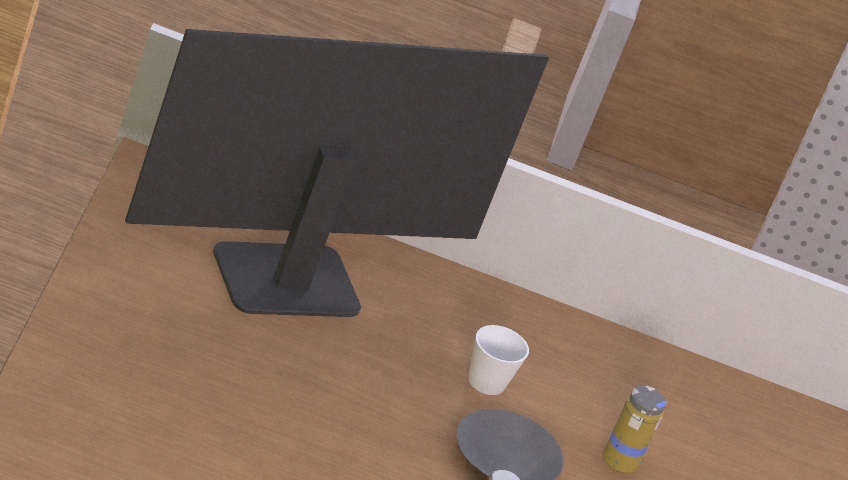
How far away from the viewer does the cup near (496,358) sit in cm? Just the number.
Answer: 507
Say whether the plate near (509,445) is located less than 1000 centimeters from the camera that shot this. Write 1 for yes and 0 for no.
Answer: 1
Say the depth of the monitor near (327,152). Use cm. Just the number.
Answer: 502
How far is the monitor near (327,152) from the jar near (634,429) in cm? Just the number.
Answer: 64
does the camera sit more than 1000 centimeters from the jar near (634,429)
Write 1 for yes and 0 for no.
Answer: 0
